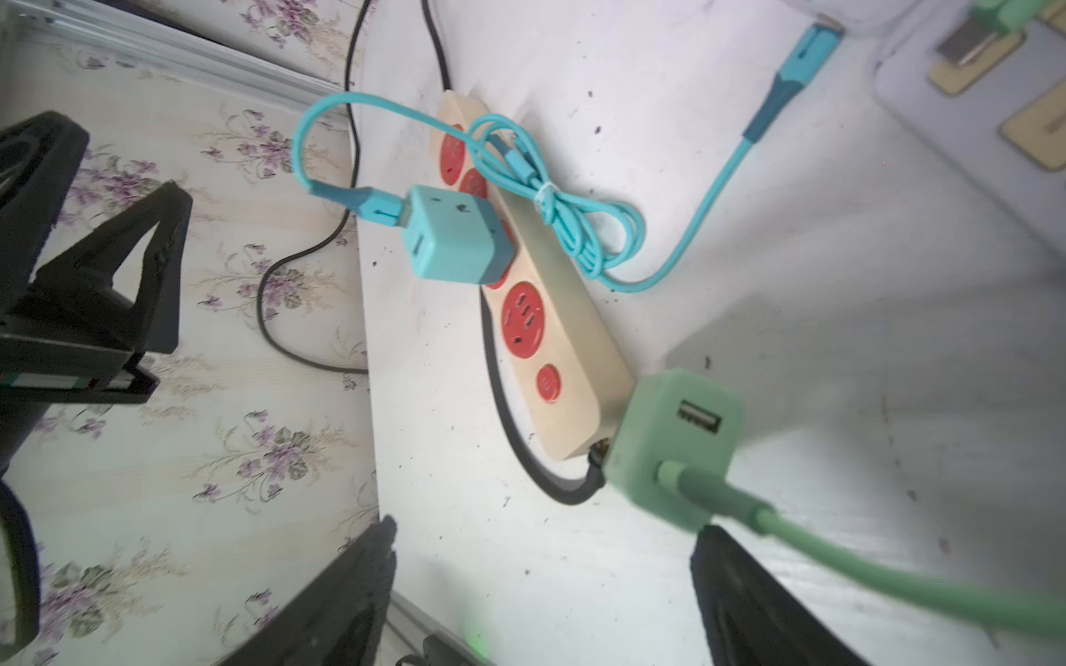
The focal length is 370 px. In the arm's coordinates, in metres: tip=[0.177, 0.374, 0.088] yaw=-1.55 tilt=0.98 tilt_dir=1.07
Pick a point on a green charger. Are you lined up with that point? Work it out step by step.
Green charger: pixel (668, 461)
Going straight down, the gripper lands at: (713, 463)
Offset right in the image: about 0.012 m, after correcting for the viewing angle (in raw pixels, the point is left of the landing spot)
Offset up in the image: about 0.016 m
Image right, in the arm's axes = (cos(yaw), sin(yaw)) = (cos(-1.55), sin(-1.55)) = (0.021, -1.000)
Image up, in the arm's axes = (-sin(yaw), cos(yaw)) = (1.000, 0.021)
Move = offset right * image right + offset up * image up = 0.012 * (0.021, -1.000) + 0.016 * (1.000, 0.021) = (0.016, -0.012) m
Goal = tip + move = (0.177, 0.374) + (0.016, -0.012) = (0.193, 0.362) m
Distance to move = sqrt(0.016^2 + (-0.012)^2) = 0.02000 m
Lined up (within 0.02 m)? 0.02000 >= 0.02, so no
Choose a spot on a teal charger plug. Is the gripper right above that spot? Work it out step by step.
Teal charger plug: pixel (457, 241)
Going straight down, the gripper lands at: (713, 463)
Offset right in the image: about -0.089 m
Offset up in the image: about 0.087 m
Image right, in the arm's axes = (cos(yaw), sin(yaw)) = (cos(-1.55), sin(-1.55)) = (0.021, -1.000)
Image up, in the arm's axes = (-sin(yaw), cos(yaw)) = (1.000, 0.021)
Move = offset right * image right + offset up * image up = -0.089 * (0.021, -1.000) + 0.087 * (1.000, 0.021) = (0.085, 0.091) m
Goal = tip + move = (0.177, 0.374) + (0.085, 0.091) = (0.262, 0.465) m
Distance to move = sqrt(0.085^2 + 0.091^2) = 0.125 m
Lined up (within 0.02 m)? 0.125 >= 0.02, so no
